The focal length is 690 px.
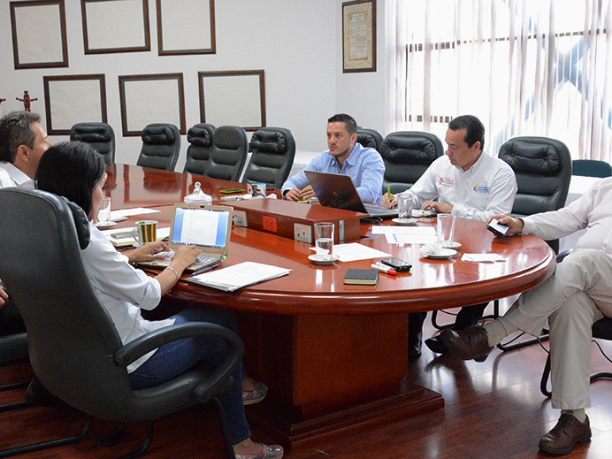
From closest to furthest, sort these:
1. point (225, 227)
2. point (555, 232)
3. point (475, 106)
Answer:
point (225, 227) < point (555, 232) < point (475, 106)

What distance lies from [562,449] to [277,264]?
1125 millimetres

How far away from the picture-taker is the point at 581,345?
240 centimetres

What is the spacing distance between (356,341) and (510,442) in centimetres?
62

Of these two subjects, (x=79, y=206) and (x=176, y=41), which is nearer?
(x=79, y=206)

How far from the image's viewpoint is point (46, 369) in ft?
6.07

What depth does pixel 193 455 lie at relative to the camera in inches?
91.7

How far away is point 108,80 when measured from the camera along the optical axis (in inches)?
314

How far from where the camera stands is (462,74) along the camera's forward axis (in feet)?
20.2

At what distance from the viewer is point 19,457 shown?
233 centimetres

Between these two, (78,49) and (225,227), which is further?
(78,49)

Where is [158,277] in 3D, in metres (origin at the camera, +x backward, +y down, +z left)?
(-2.02, 0.14, 0.43)

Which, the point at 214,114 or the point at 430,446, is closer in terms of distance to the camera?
the point at 430,446

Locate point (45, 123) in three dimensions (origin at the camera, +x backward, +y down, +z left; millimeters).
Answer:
(-8154, -1263, 3101)

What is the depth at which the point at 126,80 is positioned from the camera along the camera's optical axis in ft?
26.2

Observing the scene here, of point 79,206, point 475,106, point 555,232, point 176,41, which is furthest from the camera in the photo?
point 176,41

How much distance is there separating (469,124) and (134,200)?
185 cm

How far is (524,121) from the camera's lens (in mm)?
5691

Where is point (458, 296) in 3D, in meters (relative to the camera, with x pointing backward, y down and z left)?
(-1.95, 0.19, -0.43)

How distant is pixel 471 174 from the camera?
358cm

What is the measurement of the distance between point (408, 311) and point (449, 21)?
487 centimetres

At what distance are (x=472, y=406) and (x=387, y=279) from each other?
0.93m

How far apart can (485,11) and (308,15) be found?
2.45 meters
